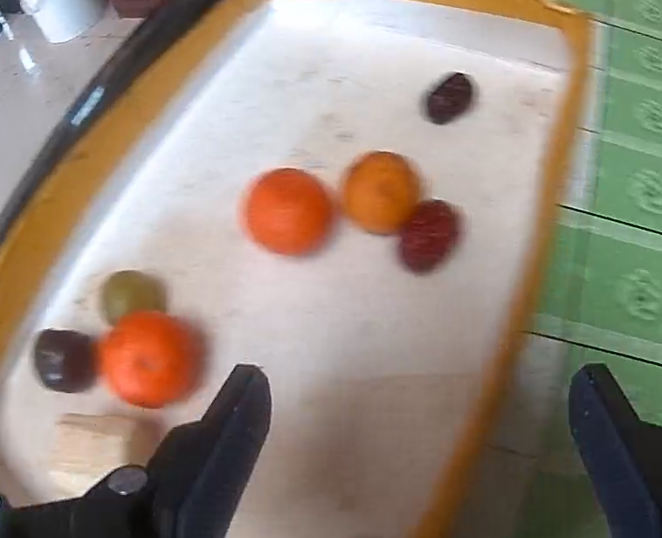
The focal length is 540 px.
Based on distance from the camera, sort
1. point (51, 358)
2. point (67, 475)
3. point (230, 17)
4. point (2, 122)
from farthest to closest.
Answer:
point (2, 122), point (230, 17), point (51, 358), point (67, 475)

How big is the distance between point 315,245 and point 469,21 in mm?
139

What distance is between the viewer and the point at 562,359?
181 mm

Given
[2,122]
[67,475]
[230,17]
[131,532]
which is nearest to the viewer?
[131,532]

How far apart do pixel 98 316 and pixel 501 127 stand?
200mm

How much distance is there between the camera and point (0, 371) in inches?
7.91

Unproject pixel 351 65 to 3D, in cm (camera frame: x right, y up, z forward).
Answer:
(0.9, 10.5, 26.5)

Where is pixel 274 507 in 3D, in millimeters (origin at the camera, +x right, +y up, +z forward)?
(-21, -82, 171)

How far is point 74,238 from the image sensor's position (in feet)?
0.74

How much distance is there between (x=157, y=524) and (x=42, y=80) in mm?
1875

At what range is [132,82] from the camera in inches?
10.82

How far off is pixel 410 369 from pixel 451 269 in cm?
4.3

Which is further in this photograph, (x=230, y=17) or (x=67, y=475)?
(x=230, y=17)

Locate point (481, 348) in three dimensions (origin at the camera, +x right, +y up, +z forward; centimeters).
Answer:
(5.3, -2.9, 18.6)

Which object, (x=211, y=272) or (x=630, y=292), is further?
(x=211, y=272)

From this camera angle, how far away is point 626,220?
0.665ft

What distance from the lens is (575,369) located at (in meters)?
0.18

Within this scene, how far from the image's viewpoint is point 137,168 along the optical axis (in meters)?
0.25

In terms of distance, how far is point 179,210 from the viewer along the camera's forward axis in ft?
0.78

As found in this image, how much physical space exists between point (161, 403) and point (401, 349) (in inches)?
3.51

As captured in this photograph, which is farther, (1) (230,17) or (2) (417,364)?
(1) (230,17)

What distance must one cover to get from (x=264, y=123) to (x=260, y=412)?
17.6 cm

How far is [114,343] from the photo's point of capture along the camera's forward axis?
6.99 inches
